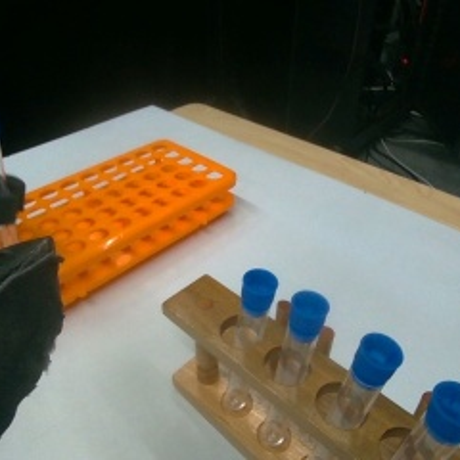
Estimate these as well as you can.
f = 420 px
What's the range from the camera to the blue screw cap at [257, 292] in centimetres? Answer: 18.6
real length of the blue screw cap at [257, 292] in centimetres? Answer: 2.1
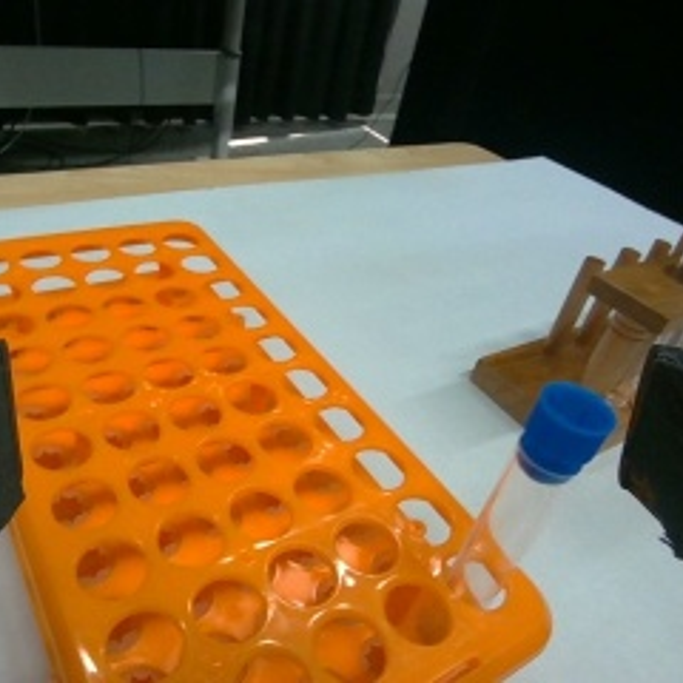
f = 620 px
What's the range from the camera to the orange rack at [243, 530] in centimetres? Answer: 18.1
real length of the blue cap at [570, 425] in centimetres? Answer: 2.3
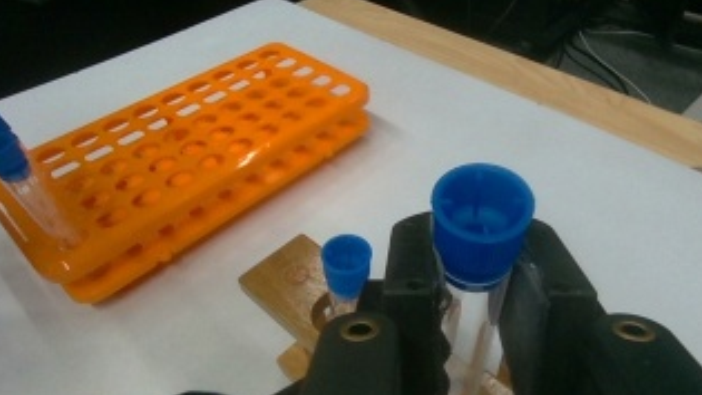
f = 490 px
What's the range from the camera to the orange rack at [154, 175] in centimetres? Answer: 30.7
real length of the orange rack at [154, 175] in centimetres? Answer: 23.9
